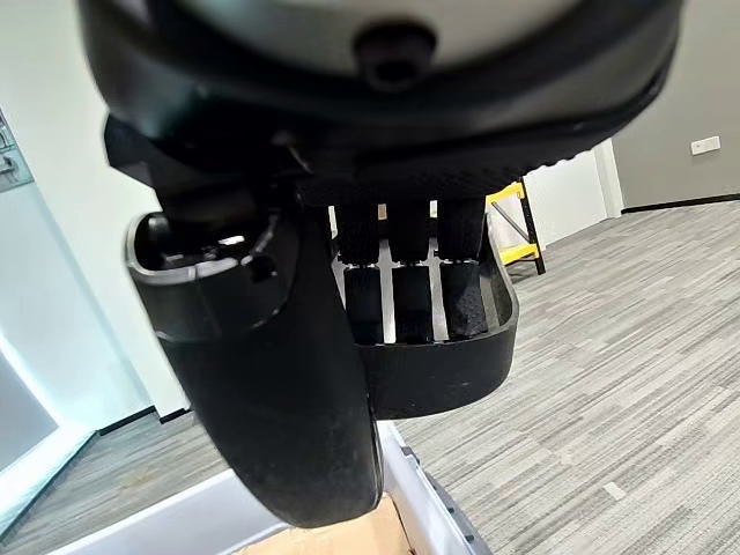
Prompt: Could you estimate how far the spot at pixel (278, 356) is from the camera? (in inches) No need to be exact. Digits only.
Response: 3

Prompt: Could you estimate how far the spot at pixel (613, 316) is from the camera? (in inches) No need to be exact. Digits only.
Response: 55

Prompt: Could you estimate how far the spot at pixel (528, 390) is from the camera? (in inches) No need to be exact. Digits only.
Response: 46

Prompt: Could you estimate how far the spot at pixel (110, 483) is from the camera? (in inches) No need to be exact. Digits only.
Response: 63

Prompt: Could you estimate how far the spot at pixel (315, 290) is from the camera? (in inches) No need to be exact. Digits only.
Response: 3

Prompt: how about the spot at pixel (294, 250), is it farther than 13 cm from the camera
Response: no

